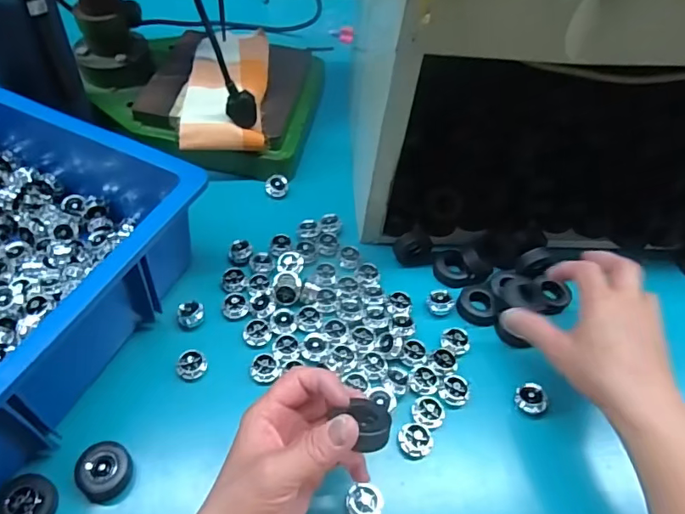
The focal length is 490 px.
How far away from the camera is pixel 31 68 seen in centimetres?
47.1

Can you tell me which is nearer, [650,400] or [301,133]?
[650,400]

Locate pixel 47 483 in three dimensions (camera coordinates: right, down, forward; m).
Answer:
(-0.216, 0.165, 0.337)

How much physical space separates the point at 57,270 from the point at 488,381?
407 mm

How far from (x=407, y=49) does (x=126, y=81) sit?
40.9 centimetres

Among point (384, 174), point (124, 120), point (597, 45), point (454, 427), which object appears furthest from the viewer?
point (124, 120)

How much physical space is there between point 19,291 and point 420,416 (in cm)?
35.4

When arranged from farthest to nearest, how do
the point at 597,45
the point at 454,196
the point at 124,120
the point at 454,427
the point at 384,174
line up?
the point at 124,120 > the point at 454,196 > the point at 384,174 > the point at 454,427 > the point at 597,45

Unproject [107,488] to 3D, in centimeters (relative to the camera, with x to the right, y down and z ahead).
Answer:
(-17.2, 16.8, 34.0)

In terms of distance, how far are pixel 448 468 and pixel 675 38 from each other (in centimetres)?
35.6

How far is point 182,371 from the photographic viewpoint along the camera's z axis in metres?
0.402

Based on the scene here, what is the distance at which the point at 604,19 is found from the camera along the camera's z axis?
355 mm

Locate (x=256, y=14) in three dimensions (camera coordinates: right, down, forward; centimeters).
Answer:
(-15.1, -41.8, 83.7)

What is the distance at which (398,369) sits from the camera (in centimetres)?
42.2

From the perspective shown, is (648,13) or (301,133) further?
(301,133)

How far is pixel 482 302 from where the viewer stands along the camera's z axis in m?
0.486

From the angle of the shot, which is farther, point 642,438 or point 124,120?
point 124,120

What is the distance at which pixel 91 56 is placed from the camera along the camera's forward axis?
1.937 ft

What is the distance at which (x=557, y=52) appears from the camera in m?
0.362

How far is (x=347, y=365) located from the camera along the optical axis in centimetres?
42.2

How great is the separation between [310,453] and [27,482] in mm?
220

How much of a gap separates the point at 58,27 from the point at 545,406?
0.586 meters

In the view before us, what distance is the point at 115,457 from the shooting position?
13.67 inches
